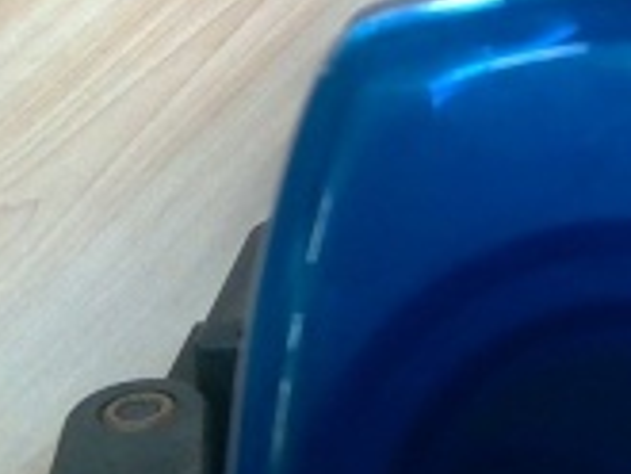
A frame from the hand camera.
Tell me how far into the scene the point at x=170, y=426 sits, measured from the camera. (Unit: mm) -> 74
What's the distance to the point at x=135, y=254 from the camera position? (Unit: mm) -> 238
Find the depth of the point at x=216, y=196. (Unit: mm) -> 239
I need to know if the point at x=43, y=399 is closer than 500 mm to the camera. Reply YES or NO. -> YES
